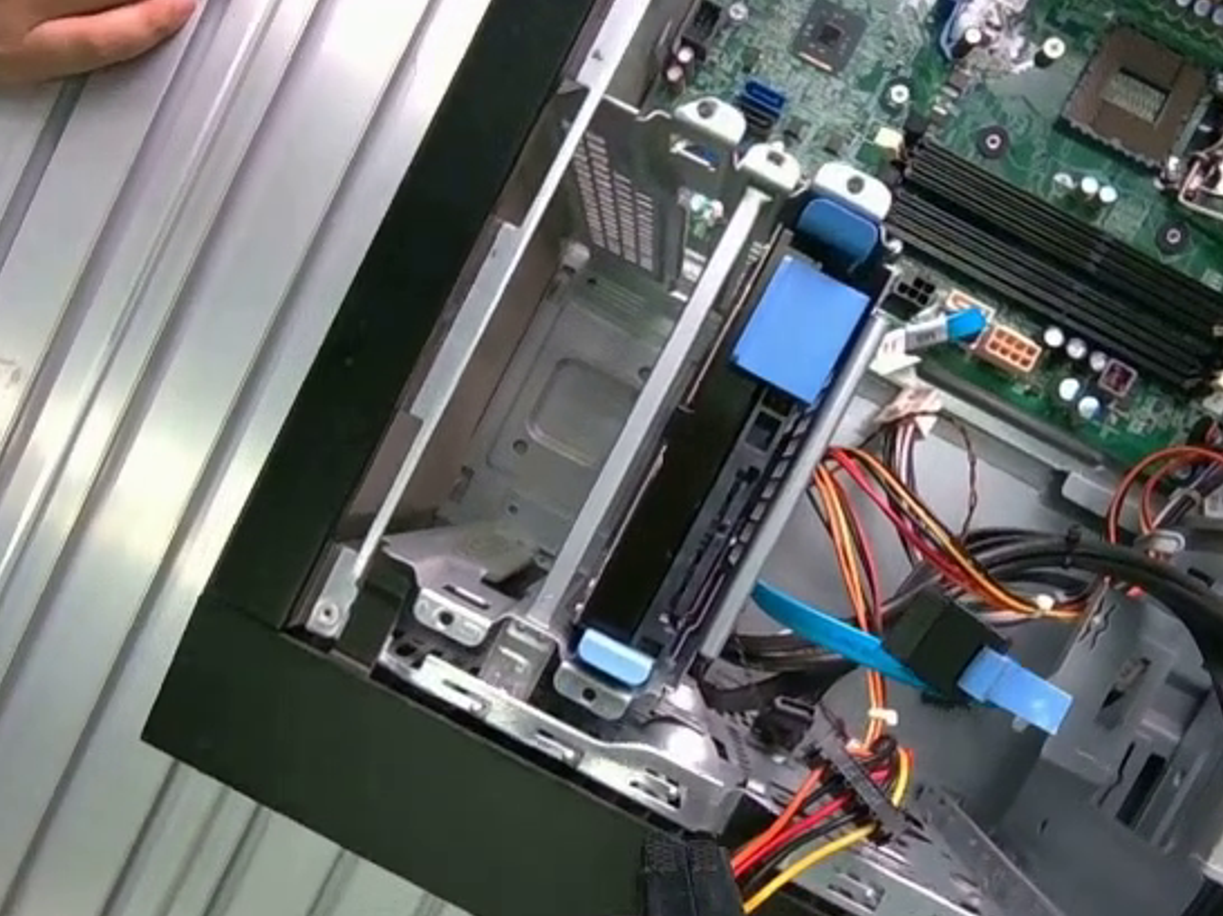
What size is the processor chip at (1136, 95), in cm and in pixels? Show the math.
Physical size ≈ 4.1 cm
Edges: (1111, 147), (1162, 45)
Apparent size = sqrt((1162 - 1111)^2 + (147 - 45)^2) = 114 px
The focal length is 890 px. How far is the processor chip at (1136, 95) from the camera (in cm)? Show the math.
Distance = focal length * physical size / apparent size = 890 * 4.1 / 114 = 32.0 cm
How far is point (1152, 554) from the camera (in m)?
0.30
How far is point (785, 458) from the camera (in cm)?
20.8
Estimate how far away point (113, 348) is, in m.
0.36
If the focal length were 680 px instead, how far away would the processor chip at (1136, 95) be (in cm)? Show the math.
Distance = focal length * physical size / apparent size = 680 * 4.1 / 114 = 24.5 cm
